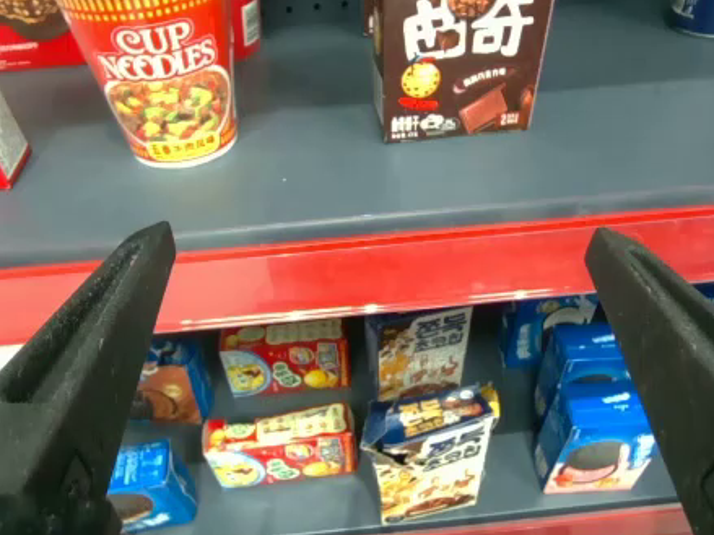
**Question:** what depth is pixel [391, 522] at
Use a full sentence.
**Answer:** The camera sees pixel [391, 522] at a depth of 55 centimeters.

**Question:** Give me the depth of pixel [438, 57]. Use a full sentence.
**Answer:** The picture puts pixel [438, 57] at a depth of 30 centimeters.

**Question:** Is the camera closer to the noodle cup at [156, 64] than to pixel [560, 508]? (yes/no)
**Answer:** Yes

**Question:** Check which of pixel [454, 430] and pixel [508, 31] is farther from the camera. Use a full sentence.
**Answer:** From the camera's viewpoint, the farther of pixel [454, 430] and pixel [508, 31] is pixel [454, 430].

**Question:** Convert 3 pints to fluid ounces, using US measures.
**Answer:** 48 fluid ounces

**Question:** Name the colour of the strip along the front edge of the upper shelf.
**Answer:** Bright red

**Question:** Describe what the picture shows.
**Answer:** A gripper with two dark fingers faces grey shelves with red edges, holding a cup of noodles and a brown snack box above and several red, blue and white snack boxes below.

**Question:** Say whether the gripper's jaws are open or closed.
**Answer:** The gripper's jaws are open, with a wide gap between them.

